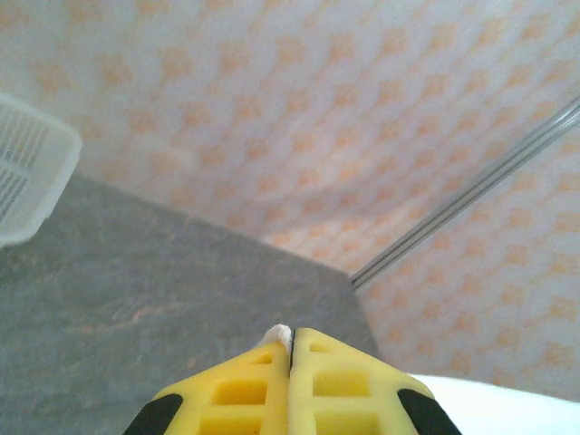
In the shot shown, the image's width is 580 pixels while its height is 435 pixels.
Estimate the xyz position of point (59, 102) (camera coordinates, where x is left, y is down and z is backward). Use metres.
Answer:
(0.366, -0.187, -0.571)

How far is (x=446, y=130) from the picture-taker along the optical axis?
79.0 centimetres

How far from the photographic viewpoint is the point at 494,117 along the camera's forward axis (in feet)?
2.595

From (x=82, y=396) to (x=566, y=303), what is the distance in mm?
876

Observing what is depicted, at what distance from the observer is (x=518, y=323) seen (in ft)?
2.535

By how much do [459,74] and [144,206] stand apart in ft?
2.232

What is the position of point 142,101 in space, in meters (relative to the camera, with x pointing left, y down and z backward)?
(0.242, -0.198, -0.601)

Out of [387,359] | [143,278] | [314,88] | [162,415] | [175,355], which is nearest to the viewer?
[162,415]

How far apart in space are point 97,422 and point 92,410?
0.016 m

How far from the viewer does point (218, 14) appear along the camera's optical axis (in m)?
0.534

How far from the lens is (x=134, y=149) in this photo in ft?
2.166

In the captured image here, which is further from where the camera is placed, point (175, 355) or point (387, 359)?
point (387, 359)

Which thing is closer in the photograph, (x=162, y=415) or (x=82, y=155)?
(x=162, y=415)

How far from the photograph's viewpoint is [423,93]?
0.710 metres

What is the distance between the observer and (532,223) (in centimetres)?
81.6

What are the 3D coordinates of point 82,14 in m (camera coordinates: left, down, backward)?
(0.287, -0.287, -0.497)

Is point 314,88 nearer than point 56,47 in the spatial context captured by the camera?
No

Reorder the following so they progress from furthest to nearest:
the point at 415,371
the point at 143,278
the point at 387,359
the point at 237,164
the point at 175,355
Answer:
the point at 387,359, the point at 415,371, the point at 237,164, the point at 143,278, the point at 175,355

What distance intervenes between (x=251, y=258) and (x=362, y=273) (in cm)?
42.6

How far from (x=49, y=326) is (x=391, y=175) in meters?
0.730

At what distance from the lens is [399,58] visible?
646 mm

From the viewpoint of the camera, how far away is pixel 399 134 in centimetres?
77.1

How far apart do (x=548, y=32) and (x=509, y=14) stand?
0.106 metres
